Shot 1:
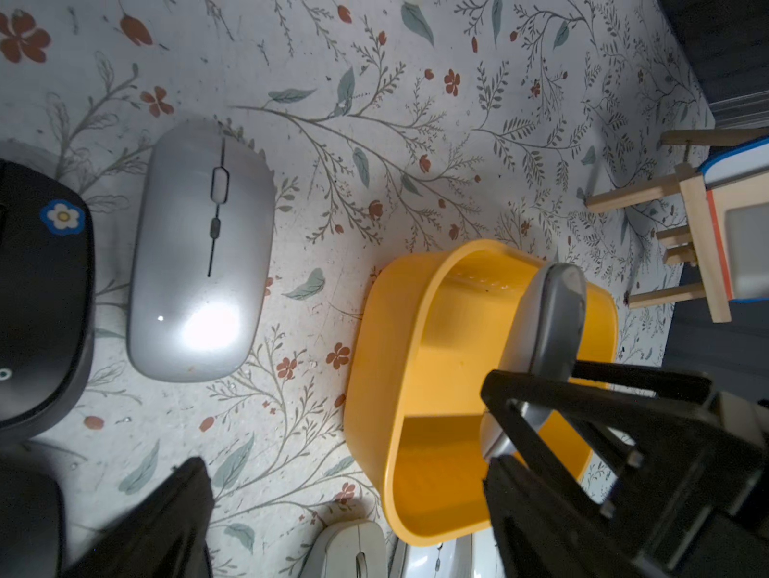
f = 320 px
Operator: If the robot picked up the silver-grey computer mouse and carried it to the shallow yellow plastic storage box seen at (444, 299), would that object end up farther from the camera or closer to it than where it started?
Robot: Farther
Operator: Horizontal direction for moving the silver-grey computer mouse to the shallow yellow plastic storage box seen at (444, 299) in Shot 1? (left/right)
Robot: Right
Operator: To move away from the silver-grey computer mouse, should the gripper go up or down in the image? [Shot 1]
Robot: Down
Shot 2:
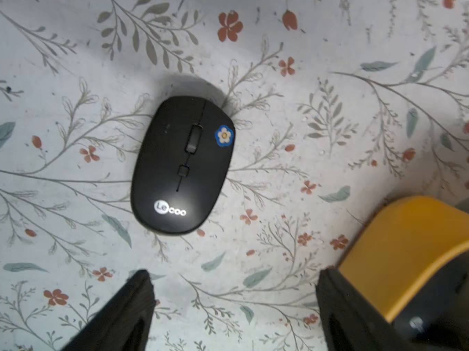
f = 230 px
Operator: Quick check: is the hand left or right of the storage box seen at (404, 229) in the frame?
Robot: Left
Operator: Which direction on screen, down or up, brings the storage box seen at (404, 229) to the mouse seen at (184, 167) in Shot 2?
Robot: Up
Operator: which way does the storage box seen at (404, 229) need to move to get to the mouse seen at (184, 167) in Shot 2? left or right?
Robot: Left
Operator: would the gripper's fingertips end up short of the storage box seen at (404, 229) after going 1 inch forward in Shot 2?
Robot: Yes
